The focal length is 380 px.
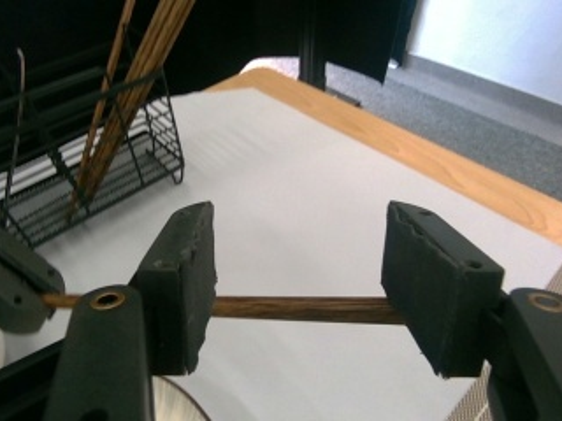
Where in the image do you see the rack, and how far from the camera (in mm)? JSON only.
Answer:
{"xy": [97, 165], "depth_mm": 326}

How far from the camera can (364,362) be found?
26.7cm

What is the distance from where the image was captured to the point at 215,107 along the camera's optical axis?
500 mm

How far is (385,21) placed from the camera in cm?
127.7

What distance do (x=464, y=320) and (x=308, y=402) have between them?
0.677ft

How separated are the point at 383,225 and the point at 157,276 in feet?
1.002

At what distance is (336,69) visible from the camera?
6.298 feet

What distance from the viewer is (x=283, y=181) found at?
0.398 meters

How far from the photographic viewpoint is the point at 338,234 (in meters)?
0.347

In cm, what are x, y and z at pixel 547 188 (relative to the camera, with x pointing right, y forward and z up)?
(88.0, 129.0, 7.3)

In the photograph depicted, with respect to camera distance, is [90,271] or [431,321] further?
[90,271]

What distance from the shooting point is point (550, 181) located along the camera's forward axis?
131.1cm

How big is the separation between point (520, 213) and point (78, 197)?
0.418 m

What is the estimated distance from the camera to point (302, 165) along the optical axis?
1.360ft

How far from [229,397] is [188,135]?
0.308 m

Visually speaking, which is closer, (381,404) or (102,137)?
(381,404)

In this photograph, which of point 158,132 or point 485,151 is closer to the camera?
point 158,132

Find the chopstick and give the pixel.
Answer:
[290,307]

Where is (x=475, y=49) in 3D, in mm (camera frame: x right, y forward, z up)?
(810, 1617, 673)
